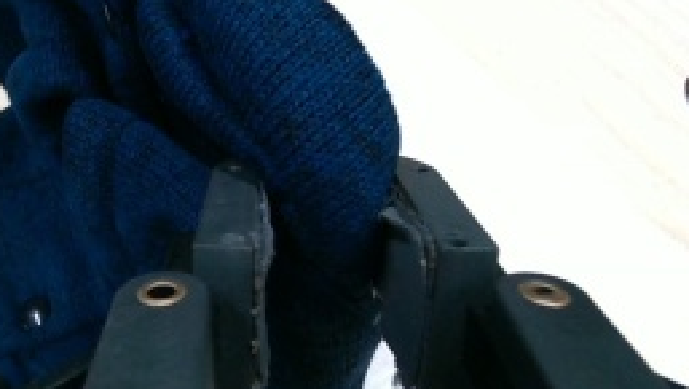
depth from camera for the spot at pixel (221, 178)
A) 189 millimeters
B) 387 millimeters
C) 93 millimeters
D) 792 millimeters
C
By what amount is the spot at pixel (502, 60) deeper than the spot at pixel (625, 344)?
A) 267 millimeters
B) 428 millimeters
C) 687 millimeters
A
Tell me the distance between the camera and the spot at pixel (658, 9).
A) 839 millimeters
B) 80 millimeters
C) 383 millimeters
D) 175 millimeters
C
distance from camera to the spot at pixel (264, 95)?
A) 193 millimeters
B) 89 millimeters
B
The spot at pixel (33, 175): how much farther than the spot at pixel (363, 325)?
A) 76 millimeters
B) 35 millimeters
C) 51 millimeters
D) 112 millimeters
D
